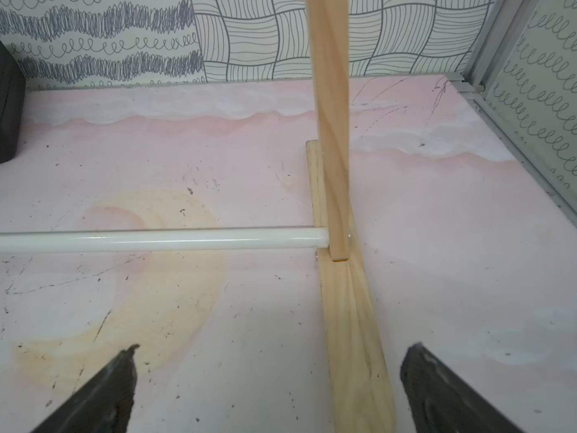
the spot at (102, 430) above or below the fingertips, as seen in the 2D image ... below
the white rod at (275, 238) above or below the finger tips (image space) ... above
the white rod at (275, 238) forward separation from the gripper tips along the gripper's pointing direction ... 97 mm
